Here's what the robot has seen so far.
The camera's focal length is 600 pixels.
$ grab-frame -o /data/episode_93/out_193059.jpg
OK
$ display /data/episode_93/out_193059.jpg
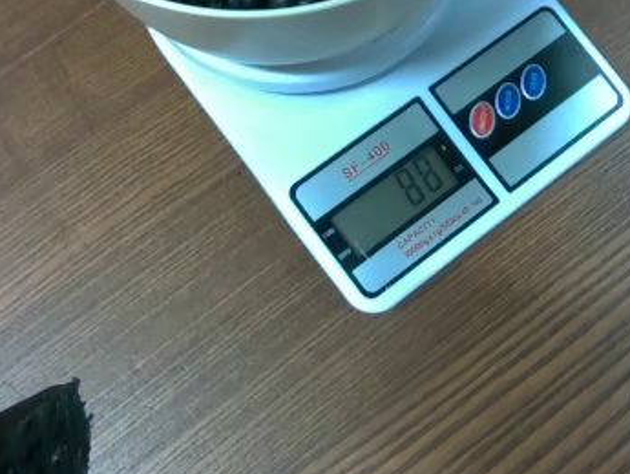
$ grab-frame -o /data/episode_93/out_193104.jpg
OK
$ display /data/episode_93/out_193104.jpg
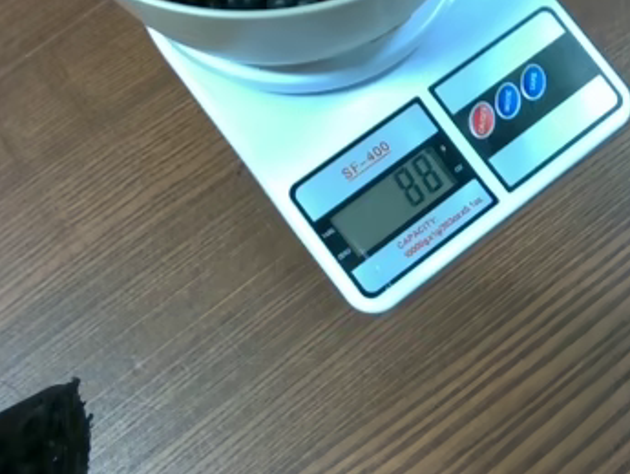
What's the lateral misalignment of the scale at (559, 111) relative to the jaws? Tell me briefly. About 78 millimeters to the right.
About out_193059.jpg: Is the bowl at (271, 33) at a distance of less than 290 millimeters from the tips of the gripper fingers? yes
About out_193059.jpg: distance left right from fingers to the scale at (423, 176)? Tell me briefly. 19 millimeters to the right.
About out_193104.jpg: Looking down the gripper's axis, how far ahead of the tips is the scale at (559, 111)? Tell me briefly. Around 176 millimeters forward.
